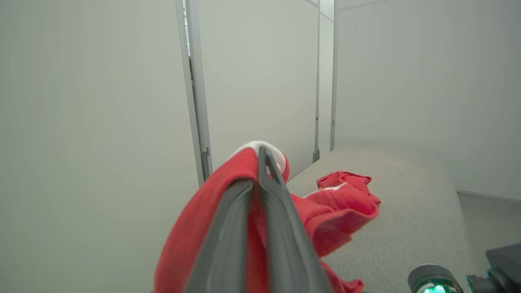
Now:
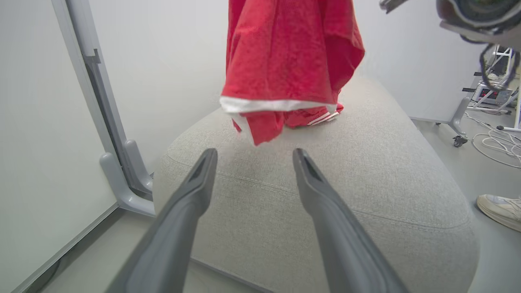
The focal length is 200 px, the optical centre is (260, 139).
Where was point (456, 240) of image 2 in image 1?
out of view
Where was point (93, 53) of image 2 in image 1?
[205, 150]
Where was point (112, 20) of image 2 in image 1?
[219, 128]
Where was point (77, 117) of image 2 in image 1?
[191, 189]
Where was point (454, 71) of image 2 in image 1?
out of view
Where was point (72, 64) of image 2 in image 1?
[195, 158]
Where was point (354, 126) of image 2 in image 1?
[386, 221]
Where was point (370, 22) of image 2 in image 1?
[428, 102]
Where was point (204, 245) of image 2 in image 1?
out of view
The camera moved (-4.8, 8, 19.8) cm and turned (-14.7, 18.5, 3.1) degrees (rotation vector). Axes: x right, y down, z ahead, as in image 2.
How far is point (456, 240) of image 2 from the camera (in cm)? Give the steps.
Match in image 1: out of view, so can't triangulate
Estimated depth: about 23.6 cm
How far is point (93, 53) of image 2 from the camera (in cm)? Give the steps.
Match in image 1: (205, 150)
Lens distortion: too large to triangulate
Estimated depth: about 46.6 cm
